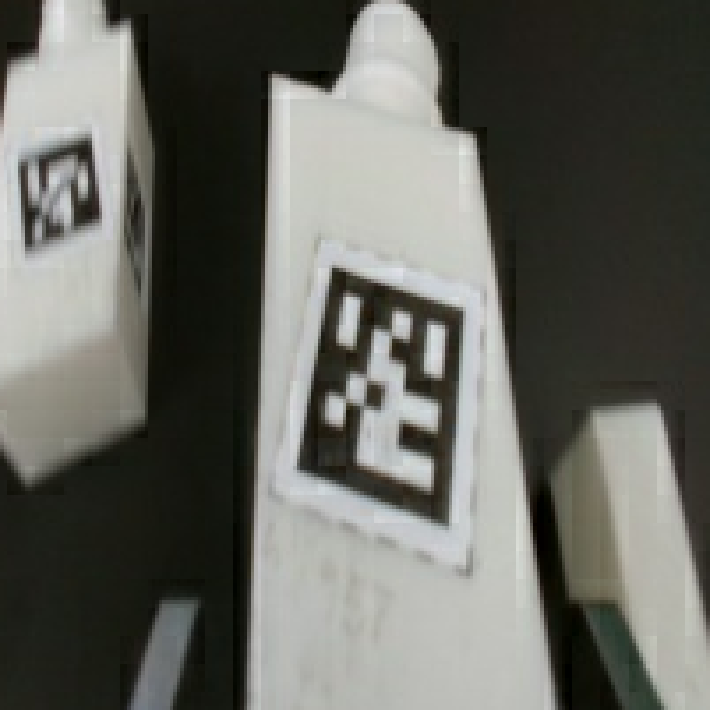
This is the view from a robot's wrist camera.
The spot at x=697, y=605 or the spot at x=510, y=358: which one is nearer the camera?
The spot at x=697, y=605.
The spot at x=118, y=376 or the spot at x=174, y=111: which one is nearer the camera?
The spot at x=118, y=376.
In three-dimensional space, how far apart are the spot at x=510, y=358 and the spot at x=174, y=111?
Roughly 5.3 in.
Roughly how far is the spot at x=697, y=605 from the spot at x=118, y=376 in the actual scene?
Roughly 6.1 in.
